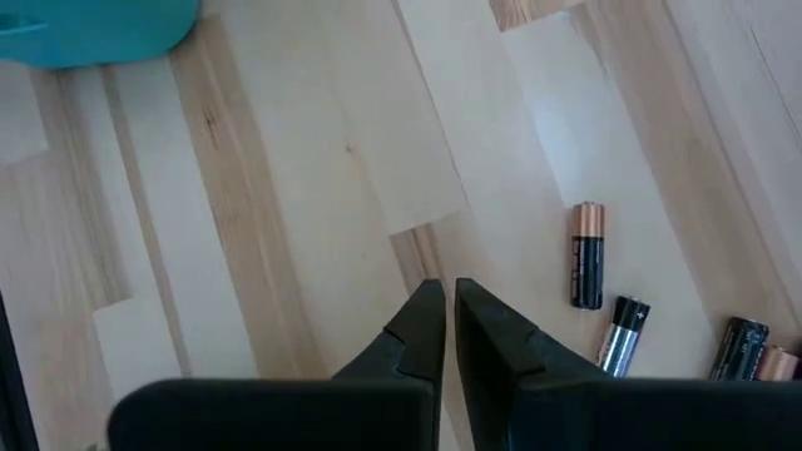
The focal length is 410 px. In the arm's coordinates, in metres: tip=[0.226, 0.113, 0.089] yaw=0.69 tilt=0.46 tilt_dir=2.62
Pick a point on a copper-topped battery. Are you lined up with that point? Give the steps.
Copper-topped battery: pixel (778, 362)
Spot straight below the gripper: (461, 281)
Error right in the picture: about 0.138 m
Error up in the picture: about -0.035 m
Picture right, in the arm's axes = (cos(yaw), sin(yaw)) = (cos(0.69), sin(0.69)) = (0.771, 0.637)
Picture up, in the arm's axes = (-sin(yaw), cos(yaw)) = (-0.637, 0.771)
Move = error right * picture right + error up * picture up = 0.138 * (0.771, 0.637) + (-0.035) * (-0.637, 0.771) = (0.129, 0.061) m
New position = tip + move = (0.226, 0.113) + (0.129, 0.061) = (0.355, 0.174) m
Distance to move = sqrt(0.129^2 + 0.061^2) = 0.143 m
Lined up (within 0.02 m)? 0.143 >= 0.02, so no
